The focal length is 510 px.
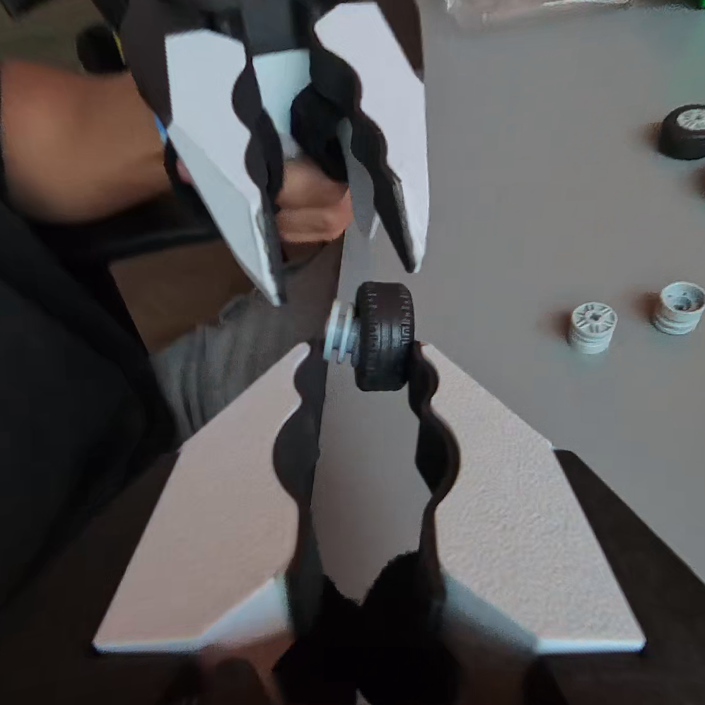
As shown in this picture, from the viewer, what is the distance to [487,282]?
256 millimetres

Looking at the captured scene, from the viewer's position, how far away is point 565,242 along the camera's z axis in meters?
0.26

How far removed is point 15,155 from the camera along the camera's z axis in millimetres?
366

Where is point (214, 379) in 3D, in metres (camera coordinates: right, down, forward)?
(-0.110, 0.026, 0.411)

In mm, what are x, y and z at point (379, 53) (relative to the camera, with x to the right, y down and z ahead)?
(9, -93, 172)

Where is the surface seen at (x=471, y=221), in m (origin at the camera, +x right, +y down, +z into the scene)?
(0.066, -0.069, 0.285)

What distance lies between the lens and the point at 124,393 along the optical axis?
350 mm

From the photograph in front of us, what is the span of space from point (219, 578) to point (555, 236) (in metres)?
0.25

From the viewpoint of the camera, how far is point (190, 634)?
0.202ft

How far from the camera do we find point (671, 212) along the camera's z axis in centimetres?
25.8

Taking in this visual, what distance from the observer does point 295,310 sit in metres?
0.41

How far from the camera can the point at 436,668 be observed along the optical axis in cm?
15.6

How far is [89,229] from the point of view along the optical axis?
42.2 centimetres
